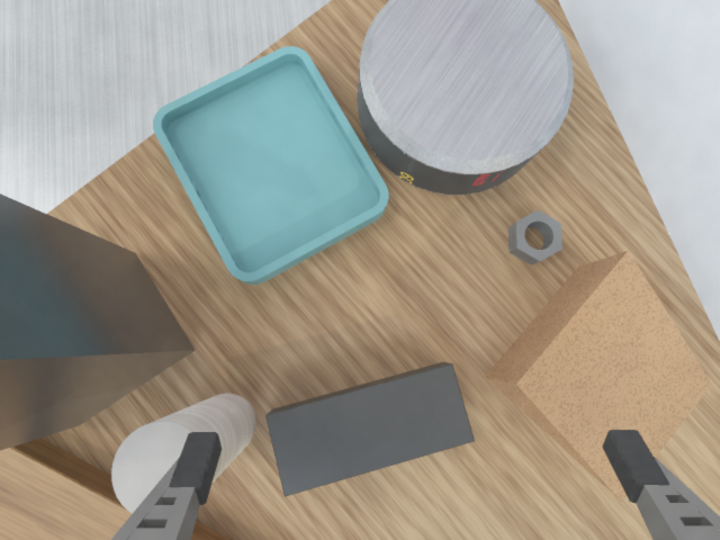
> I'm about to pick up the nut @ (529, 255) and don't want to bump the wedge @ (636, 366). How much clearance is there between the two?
~1.2 cm
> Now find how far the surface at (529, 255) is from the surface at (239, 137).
~13.4 cm
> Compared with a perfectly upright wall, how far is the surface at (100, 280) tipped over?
~0 deg
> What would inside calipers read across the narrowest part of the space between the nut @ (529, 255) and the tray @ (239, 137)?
~5.5 cm
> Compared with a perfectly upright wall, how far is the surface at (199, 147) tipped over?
~90 deg
